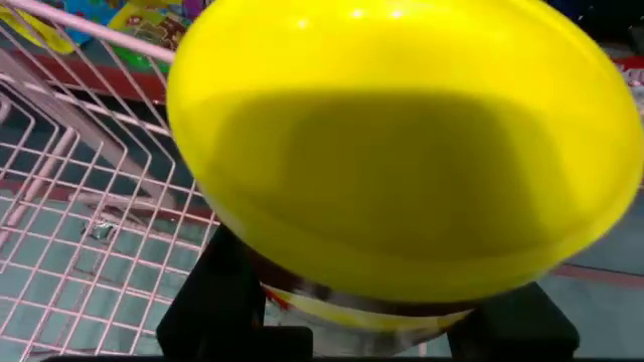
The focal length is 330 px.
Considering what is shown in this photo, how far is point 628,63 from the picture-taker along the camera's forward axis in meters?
0.513

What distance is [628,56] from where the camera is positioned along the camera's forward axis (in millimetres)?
532
